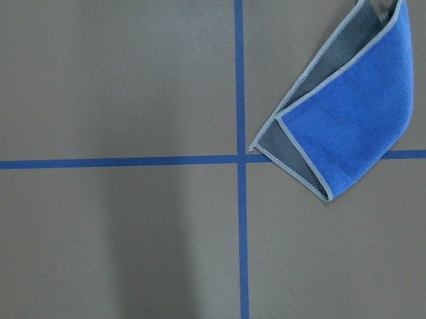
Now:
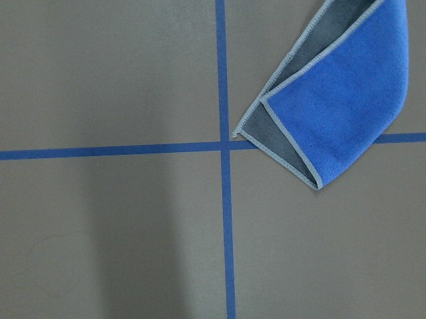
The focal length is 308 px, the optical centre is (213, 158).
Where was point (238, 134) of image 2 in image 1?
[254, 148]
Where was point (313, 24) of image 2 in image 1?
[325, 48]
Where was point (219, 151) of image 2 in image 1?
[235, 164]
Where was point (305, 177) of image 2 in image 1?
[317, 189]
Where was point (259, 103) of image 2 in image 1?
[274, 120]
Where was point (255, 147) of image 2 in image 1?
[270, 160]
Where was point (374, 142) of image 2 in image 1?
[381, 158]
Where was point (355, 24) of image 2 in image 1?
[364, 49]
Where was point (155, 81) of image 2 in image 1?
[178, 98]
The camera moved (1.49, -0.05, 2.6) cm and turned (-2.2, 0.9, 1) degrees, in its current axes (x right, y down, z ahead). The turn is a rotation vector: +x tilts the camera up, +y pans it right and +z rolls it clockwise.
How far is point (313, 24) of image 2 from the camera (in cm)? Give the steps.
In image 1: (325, 48)
Lens distortion: small
With the camera's turn undone = (325, 48) rotated by (2.2, -0.9, -1) degrees = (319, 33)
Disparity in y = 33 - 24 = 9 px, too small to triangulate
Depth: about 32.3 cm
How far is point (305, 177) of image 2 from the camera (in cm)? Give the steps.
In image 1: (317, 189)
Lens distortion: small
With the camera's turn undone = (317, 189) rotated by (2.2, -0.9, -1) degrees = (312, 175)
Disparity in x = 312 - 305 = 7 px, too small to triangulate
Depth: about 34.3 cm
